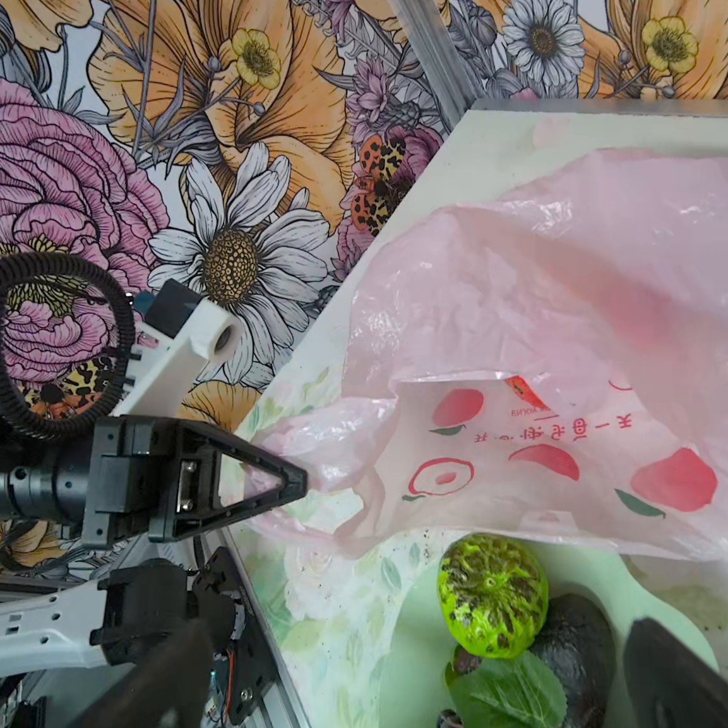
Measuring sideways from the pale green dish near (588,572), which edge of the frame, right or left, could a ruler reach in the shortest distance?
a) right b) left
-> a)
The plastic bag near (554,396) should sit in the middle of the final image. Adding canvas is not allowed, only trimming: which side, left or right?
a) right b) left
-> b)
